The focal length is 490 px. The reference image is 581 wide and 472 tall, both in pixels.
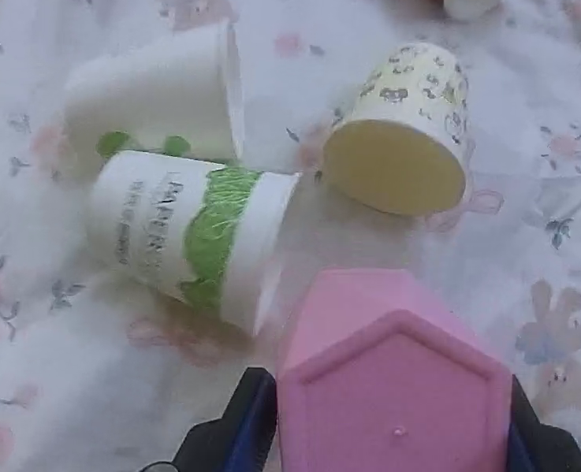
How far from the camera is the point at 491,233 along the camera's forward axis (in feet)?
0.83

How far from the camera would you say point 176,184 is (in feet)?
0.62

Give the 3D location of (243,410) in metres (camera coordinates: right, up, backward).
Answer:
(-0.011, -0.037, -0.099)

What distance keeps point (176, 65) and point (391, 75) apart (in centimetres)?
10.2

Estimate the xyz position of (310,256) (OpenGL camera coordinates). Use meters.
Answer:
(0.010, -0.010, -0.246)

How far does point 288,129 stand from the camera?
0.872ft

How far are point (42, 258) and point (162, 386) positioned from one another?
9.4 centimetres

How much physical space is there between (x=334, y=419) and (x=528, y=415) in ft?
0.13

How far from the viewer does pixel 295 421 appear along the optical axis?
9.3 centimetres

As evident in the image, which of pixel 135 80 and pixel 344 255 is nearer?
pixel 135 80

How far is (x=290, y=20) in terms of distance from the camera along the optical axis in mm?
291

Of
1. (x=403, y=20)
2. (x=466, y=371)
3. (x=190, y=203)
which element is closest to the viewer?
(x=466, y=371)

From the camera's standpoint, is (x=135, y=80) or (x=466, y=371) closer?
(x=466, y=371)

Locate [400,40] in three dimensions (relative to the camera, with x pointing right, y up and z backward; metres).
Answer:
(0.068, 0.128, -0.293)

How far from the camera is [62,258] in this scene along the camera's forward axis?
236 mm

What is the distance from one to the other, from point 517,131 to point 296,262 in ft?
0.53

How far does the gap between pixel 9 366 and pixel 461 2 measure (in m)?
0.35

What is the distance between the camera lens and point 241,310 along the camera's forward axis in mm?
188

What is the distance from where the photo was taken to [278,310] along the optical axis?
0.774ft

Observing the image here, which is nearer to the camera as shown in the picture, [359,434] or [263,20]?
[359,434]

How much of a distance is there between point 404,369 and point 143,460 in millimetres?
168

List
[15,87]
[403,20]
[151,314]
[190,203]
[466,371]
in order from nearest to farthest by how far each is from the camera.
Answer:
[466,371]
[190,203]
[151,314]
[15,87]
[403,20]

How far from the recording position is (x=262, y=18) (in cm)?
29.1
